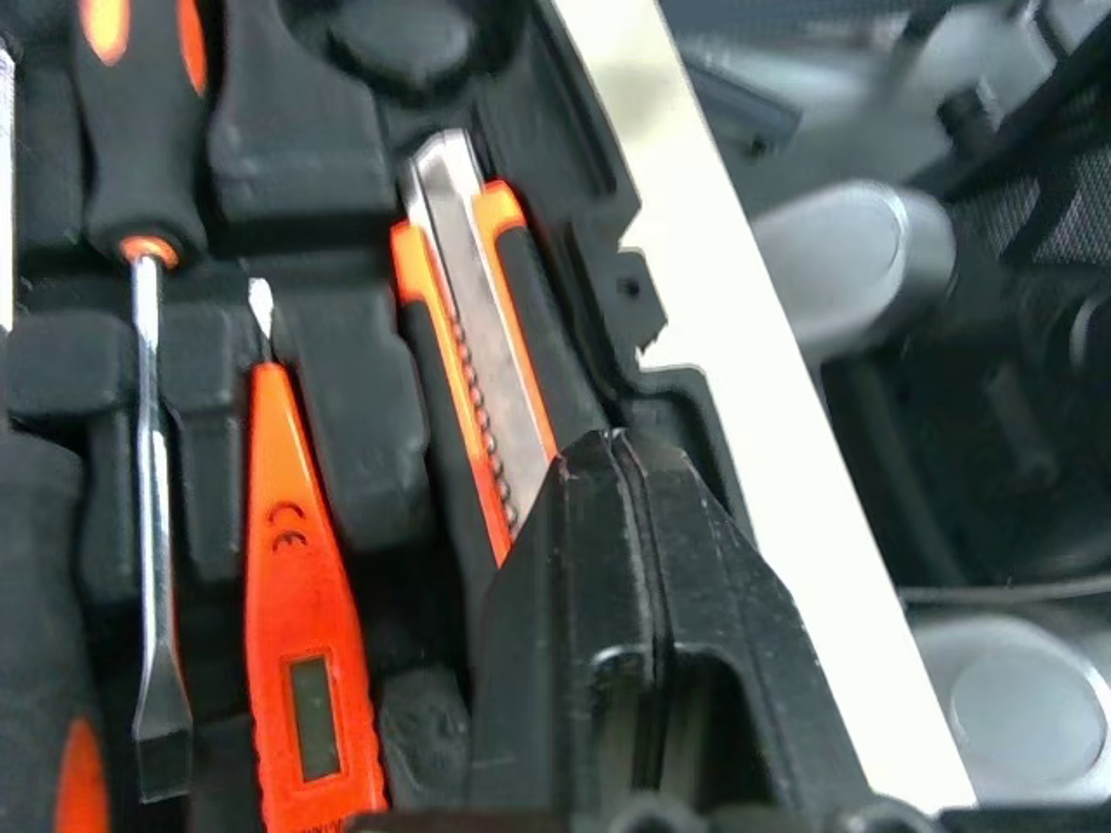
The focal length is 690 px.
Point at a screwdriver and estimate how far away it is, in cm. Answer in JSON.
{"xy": [322, 776], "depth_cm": 9.8}
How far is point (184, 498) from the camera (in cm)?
11.3
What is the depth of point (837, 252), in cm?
34.3
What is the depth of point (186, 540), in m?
0.112
